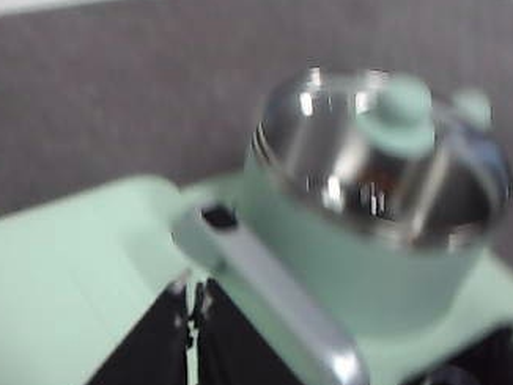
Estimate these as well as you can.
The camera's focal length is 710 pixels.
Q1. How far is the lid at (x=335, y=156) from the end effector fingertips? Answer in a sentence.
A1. Measured at the fingertips, my distance to the lid at (x=335, y=156) is 37.6 cm.

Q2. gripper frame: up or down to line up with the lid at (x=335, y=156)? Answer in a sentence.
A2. For pointing at the lid at (x=335, y=156), the required vertical shift in gripper coordinates is down.

